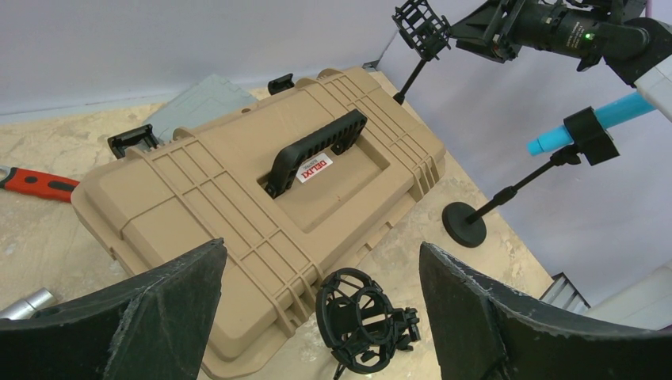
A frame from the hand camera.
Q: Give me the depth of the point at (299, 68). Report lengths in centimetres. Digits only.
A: 83.2
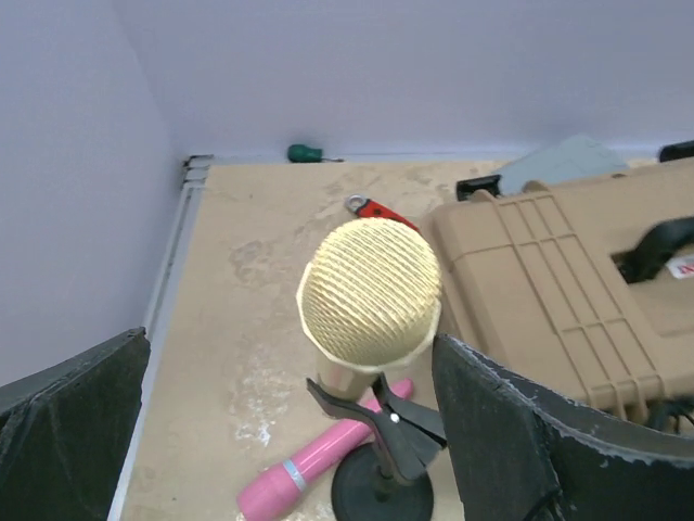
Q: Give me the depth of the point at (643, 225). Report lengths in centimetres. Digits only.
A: 42.6
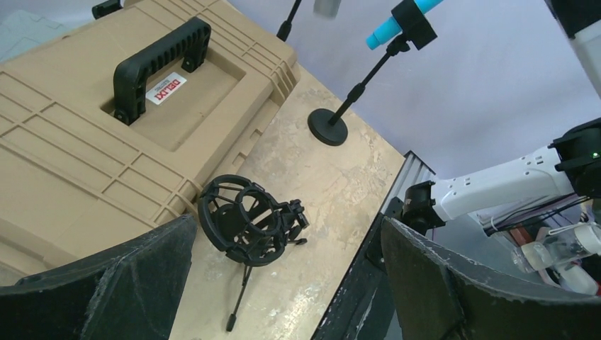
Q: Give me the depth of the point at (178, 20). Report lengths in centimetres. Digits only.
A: 39.7
